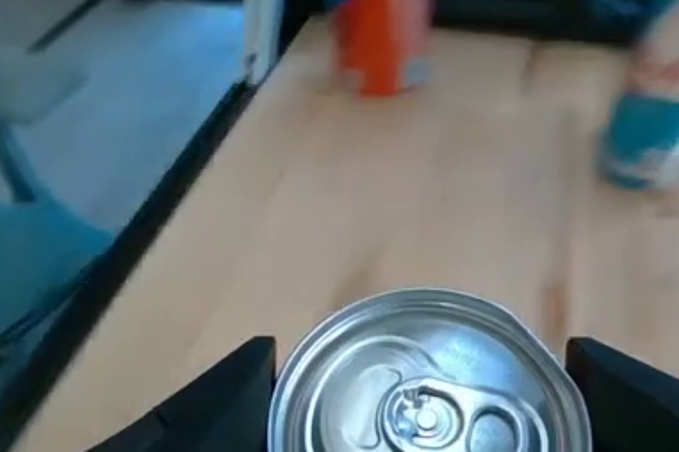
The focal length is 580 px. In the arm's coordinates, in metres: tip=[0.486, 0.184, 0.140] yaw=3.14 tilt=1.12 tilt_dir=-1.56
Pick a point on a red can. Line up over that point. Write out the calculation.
Red can: pixel (432, 436)
Going straight down, the gripper lands at: (437, 361)
Gap right in the image ≈ -0.003 m
Gap up in the image ≈ -0.020 m
Image right, in the arm's axes = (cos(yaw), sin(yaw)) = (cos(3.14), sin(3.14)) = (-1.000, 0.002)
Image up, in the arm's axes = (-sin(yaw), cos(yaw)) = (-0.002, -1.000)
Move = gap right × image right + gap up × image up = -0.003 × (-1.000, 0.002) + (-0.020) × (-0.002, -1.000) = (0.003, 0.020) m
Goal = tip + move = (0.486, 0.184) + (0.003, 0.020) = (0.489, 0.204) m
Distance to move = √(0.003² + 0.020²) = 0.02022 m
Lined up before moving (within 0.02 m)? 0.02022 ≥ 0.02, so no
